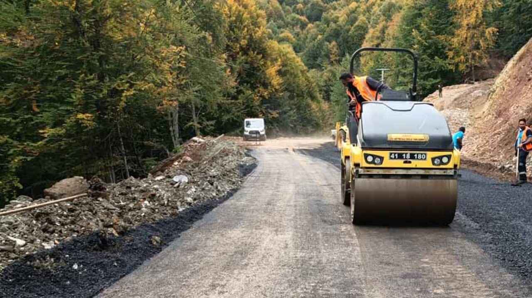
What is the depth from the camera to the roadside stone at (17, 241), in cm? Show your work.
Edges: (6, 236), (26, 242)
Real size across the view ≈ 27.4 cm
Size in pixels = √((26 − 6)² + (242 − 236)²) = 21 px
Focal length ≈ 450 px
Depth = focal length × real size ÷ size in pixels = 450 × 27.4 ÷ 21 = 587.1 cm
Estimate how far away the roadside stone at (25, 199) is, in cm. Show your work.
Edges: (15, 199), (32, 199)
Real size across the view ≈ 35.9 cm
Size in pixels = 32 − 15 = 17 px
Depth = focal length × real size ÷ size in pixels = 450 × 35.9 ÷ 17 = 950.3 cm
